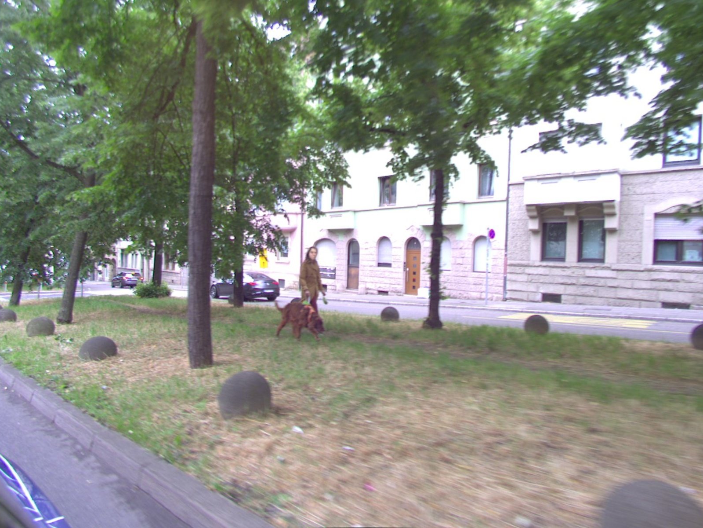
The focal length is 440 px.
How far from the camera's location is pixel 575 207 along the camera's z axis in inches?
634

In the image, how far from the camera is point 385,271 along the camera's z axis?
23237mm

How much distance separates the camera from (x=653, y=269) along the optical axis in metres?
14.7

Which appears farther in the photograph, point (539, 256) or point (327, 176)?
point (539, 256)

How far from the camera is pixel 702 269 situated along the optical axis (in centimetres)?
1384

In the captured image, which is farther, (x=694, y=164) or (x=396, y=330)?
(x=694, y=164)

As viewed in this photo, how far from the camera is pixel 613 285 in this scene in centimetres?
1557

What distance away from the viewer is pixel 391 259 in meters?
23.2

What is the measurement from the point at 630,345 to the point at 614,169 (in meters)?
10.1

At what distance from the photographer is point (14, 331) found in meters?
10.1

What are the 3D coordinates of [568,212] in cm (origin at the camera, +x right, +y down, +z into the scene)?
(817, -189, 1619)

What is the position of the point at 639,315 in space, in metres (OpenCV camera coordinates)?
(8.87, 1.54, 13.18)

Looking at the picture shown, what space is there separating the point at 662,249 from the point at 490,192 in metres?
6.95

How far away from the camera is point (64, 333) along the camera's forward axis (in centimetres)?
955

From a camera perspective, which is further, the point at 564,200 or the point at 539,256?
the point at 539,256

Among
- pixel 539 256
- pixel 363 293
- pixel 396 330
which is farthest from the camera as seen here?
pixel 363 293

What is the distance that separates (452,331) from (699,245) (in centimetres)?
1094

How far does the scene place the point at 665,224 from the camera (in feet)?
48.1

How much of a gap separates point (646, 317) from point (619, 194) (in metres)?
4.75

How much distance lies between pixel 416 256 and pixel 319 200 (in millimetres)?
10516

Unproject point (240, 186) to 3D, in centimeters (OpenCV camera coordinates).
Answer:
(-189, -128, 759)

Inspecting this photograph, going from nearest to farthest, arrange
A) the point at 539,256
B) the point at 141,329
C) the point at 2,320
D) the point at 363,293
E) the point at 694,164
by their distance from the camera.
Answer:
the point at 141,329 → the point at 2,320 → the point at 694,164 → the point at 539,256 → the point at 363,293

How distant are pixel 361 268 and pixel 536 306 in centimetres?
1057
